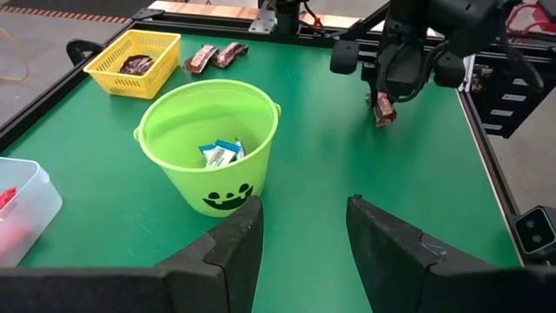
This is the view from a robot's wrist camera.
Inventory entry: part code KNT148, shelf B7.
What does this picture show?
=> A robot workspace with a green tabletop, where a black gripper holds a brown-wrapped item near a green bucket with a smiling face, a yellow basket and more wrapped items.
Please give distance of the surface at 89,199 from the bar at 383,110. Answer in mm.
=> About 443 mm
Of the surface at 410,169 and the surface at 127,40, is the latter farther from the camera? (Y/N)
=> Y
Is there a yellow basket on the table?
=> Yes, there is.
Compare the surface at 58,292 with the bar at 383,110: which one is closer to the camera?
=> The surface at 58,292
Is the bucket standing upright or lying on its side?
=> The bucket is standing upright.
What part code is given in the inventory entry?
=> The part code is KNT148.
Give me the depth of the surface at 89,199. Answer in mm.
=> About 369 mm
